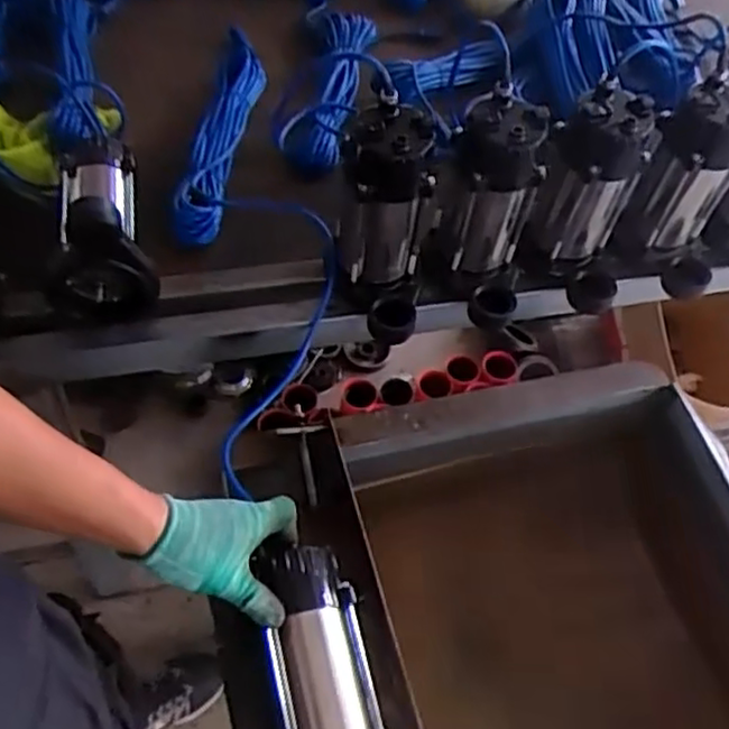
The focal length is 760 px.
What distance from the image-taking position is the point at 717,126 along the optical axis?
33.48 inches

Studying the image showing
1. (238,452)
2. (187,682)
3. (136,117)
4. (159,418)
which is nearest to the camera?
(238,452)

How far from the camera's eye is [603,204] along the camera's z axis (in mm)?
903

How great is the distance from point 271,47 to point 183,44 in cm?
12.7

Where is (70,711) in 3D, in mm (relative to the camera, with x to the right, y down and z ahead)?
(-176, 208, 454)

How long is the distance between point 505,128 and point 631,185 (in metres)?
0.220

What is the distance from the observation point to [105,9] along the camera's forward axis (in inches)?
44.22

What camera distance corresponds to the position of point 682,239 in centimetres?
100.8

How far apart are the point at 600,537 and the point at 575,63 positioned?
70.8cm

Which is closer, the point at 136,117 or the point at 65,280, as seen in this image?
the point at 65,280

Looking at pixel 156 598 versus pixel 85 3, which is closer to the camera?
pixel 85 3

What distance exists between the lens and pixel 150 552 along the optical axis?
0.573 m

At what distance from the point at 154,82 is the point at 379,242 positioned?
380 mm

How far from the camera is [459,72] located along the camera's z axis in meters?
1.138

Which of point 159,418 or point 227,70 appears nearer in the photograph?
point 227,70

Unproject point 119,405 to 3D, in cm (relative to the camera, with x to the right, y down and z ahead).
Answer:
(-50.3, 8.4, 155.8)

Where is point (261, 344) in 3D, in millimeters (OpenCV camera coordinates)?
(-121, -23, 895)

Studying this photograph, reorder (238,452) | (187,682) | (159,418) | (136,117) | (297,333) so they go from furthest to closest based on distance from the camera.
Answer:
1. (159,418)
2. (187,682)
3. (136,117)
4. (297,333)
5. (238,452)

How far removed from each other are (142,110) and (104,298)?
319mm

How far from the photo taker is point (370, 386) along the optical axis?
168.5cm

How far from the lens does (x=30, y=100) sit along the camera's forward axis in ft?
3.515

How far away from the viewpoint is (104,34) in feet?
3.574

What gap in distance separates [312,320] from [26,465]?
423 millimetres
